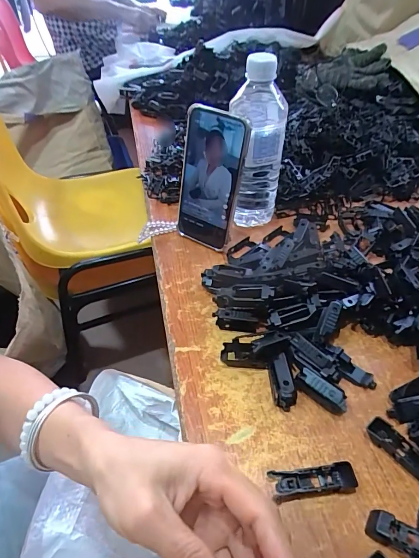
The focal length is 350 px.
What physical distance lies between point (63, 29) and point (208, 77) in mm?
810

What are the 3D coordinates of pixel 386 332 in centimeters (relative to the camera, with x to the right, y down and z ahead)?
(18.8, 5.7, 37.3)

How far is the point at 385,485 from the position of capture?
11.35 inches

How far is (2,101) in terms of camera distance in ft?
3.130

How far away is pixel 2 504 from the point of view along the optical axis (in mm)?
356

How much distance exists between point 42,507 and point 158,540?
0.217m

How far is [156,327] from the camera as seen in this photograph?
3.399ft

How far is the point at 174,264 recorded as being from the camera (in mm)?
465

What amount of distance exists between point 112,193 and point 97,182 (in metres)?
0.053

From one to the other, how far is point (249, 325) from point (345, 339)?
0.106 meters

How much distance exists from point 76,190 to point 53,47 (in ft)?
2.443

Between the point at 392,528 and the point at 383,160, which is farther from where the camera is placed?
the point at 383,160

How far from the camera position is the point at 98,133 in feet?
3.588

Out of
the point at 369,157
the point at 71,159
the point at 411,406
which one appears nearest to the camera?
the point at 411,406

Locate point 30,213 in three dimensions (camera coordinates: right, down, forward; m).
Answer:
(-0.404, -0.148, 0.795)

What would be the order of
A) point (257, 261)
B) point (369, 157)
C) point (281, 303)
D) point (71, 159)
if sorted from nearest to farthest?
point (281, 303) → point (257, 261) → point (369, 157) → point (71, 159)

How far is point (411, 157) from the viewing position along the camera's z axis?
0.569 m

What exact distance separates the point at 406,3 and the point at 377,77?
268mm

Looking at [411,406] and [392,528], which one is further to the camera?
[411,406]

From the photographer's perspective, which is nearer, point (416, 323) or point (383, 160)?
point (416, 323)

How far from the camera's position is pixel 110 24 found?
1.156m

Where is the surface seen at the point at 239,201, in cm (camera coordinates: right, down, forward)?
(4.2, -10.7, 48.8)

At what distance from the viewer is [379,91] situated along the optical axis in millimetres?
668
